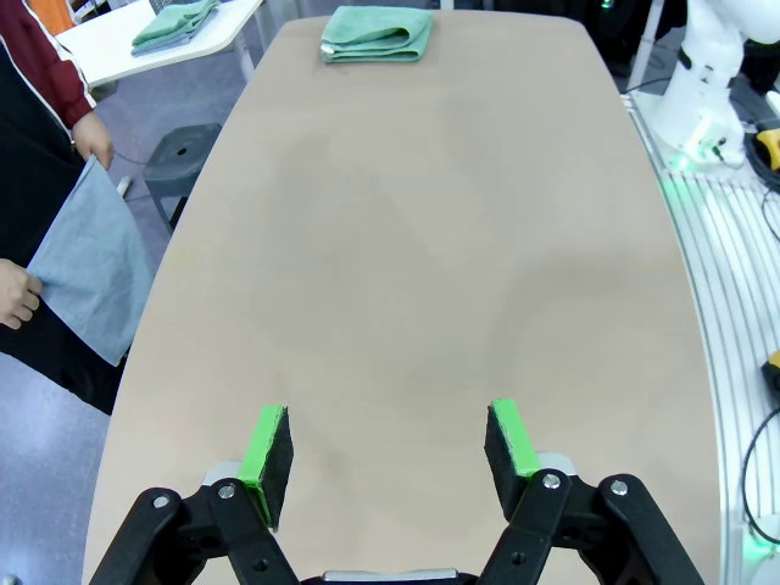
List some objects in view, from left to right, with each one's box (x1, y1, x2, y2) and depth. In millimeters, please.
- white table: [57, 0, 262, 88], 922 mm
- green folded towel: [132, 0, 221, 54], 765 mm
- gray plastic stool: [143, 123, 222, 233], 1274 mm
- green folded towel: [321, 6, 433, 62], 649 mm
- white table: [624, 91, 780, 585], 572 mm

